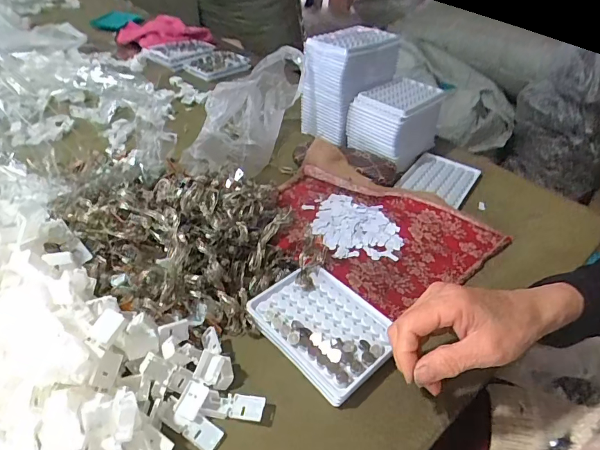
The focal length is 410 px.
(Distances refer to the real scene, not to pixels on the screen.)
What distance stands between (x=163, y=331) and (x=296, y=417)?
136 millimetres

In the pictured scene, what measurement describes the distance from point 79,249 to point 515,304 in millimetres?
410

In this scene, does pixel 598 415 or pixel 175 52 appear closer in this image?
pixel 598 415

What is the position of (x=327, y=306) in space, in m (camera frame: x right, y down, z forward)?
(0.028, 0.082, 0.416)

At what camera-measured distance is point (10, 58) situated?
86.4 centimetres

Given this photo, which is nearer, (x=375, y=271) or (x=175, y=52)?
(x=375, y=271)

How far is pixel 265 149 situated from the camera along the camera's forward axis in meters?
0.576

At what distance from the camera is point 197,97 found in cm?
81.0

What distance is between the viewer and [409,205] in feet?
1.845

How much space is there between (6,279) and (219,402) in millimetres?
210

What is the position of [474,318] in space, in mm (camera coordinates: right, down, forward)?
(128, 68, 302)

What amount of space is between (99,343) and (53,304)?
54 millimetres

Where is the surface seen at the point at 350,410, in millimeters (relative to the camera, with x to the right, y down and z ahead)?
(43, 159, 353)

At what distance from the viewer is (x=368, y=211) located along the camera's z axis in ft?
1.799

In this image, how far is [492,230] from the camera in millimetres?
529

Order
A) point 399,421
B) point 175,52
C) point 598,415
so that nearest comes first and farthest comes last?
point 598,415 → point 399,421 → point 175,52

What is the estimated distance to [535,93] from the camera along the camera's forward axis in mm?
1473

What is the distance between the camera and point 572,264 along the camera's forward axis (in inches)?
20.42

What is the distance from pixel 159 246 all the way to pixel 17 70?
71.1cm

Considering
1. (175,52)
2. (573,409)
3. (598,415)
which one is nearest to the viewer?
(598,415)

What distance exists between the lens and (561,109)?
1.489 m

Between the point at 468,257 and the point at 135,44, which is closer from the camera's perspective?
the point at 468,257

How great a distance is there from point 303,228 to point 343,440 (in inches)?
10.21
